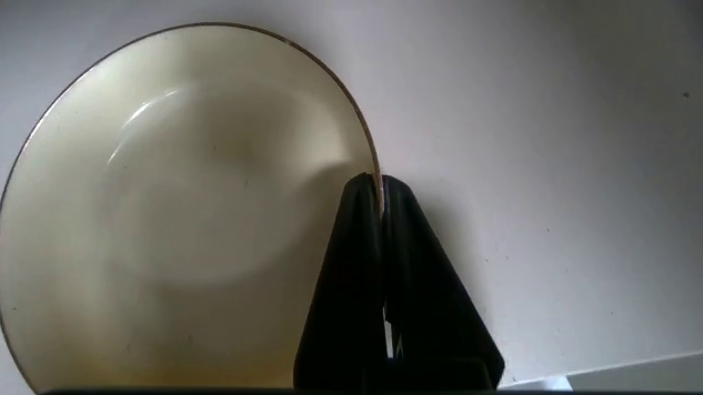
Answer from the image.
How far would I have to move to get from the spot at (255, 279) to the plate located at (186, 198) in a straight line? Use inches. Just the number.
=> 2
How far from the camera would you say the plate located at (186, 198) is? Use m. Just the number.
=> 0.17
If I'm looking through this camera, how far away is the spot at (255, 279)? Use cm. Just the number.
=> 16
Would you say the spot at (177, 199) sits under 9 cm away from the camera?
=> Nope.
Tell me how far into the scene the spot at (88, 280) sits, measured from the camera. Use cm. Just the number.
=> 16
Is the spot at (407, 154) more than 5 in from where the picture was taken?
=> Yep.
